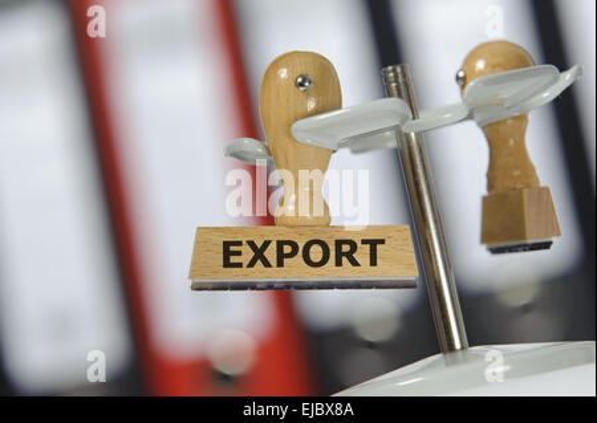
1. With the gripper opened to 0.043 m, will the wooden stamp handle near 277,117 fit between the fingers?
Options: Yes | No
Yes
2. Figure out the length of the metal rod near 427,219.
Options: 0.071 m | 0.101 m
0.101 m
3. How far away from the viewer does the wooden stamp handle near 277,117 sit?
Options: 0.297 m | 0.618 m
0.297 m
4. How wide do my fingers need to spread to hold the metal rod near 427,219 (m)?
0.009 m
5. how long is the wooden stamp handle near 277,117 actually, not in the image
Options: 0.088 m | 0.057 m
0.057 m
